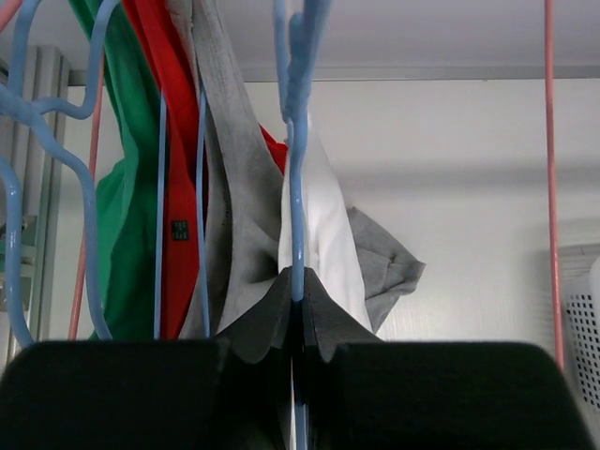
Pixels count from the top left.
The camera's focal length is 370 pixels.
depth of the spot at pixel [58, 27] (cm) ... 47.4
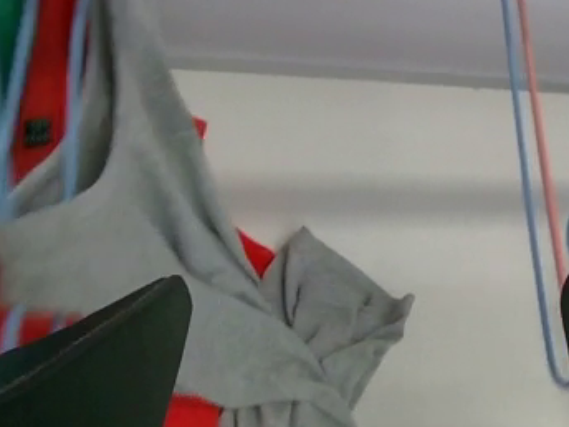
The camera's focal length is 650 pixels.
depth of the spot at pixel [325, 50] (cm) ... 74.6
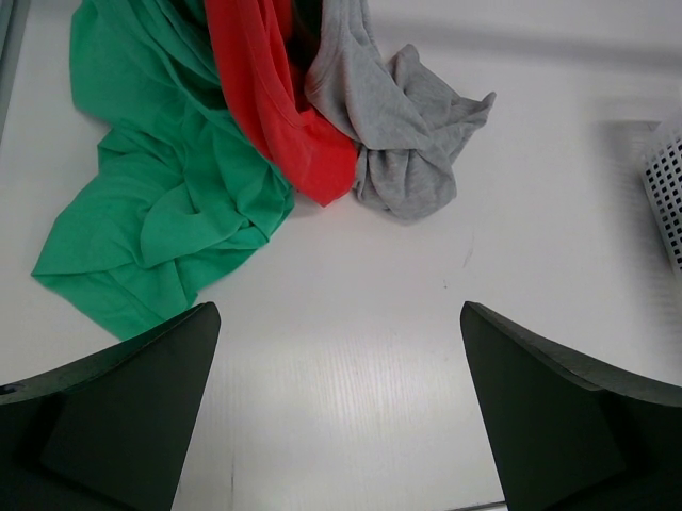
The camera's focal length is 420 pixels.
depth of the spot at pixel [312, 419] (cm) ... 36.7
